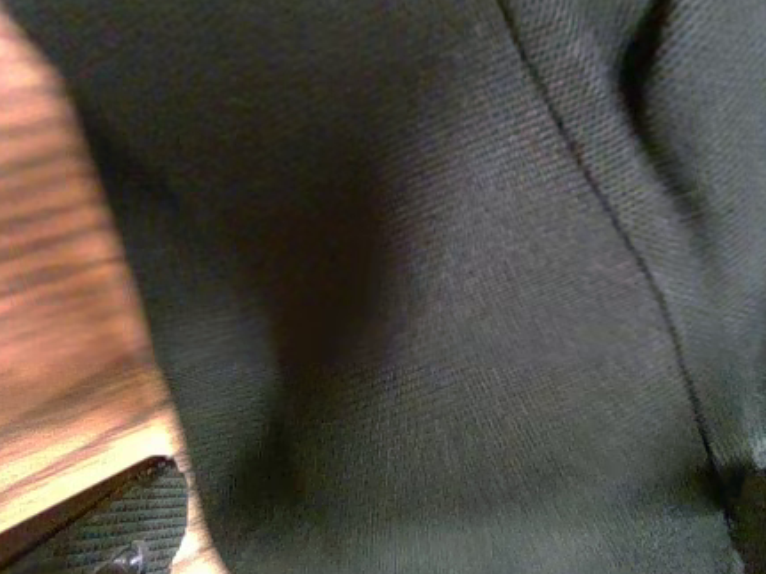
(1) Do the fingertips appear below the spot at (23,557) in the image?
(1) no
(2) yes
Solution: (1) no
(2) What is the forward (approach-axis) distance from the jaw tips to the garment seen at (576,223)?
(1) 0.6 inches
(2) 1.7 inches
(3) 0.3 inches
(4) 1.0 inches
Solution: (4) 1.0 inches
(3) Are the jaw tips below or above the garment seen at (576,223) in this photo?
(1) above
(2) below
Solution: (2) below
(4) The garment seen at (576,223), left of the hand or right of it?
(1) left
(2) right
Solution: (2) right
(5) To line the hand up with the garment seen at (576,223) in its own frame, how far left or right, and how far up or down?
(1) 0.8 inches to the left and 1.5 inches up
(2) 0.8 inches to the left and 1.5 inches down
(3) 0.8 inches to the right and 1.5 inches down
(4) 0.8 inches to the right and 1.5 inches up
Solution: (4) 0.8 inches to the right and 1.5 inches up
